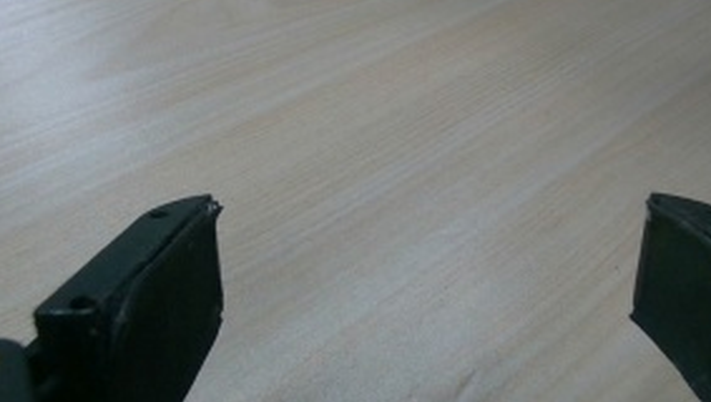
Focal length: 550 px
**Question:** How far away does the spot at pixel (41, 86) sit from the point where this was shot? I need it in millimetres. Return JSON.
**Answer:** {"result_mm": 188}

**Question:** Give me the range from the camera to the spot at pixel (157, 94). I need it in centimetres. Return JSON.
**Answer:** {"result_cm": 18.5}

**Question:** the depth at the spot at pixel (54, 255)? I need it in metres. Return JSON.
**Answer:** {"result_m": 0.142}

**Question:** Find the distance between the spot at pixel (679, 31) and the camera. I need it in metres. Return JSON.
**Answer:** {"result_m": 0.215}

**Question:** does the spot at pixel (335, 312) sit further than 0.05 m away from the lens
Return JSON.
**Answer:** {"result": true}

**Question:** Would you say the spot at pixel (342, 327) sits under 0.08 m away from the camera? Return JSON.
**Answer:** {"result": false}

